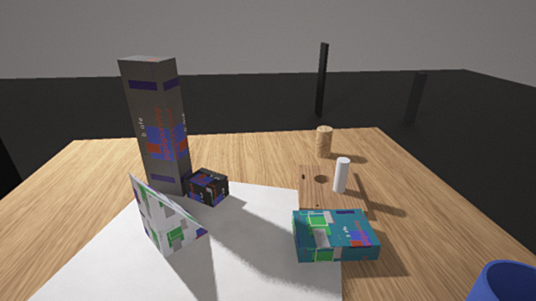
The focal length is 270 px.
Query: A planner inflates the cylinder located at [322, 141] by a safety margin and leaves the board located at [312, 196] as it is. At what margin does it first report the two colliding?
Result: ~5.6 cm
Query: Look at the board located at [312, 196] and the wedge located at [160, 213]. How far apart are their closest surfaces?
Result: ~14.9 cm
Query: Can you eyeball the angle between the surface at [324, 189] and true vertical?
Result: ~90°
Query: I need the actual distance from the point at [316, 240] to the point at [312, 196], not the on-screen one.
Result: ~11.9 cm
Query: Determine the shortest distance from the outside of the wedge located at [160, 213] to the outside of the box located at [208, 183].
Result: ~2.7 cm
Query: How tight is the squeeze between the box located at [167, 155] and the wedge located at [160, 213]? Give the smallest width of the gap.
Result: ~4.2 cm
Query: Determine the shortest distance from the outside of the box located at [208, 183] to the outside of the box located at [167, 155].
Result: ~0.7 cm
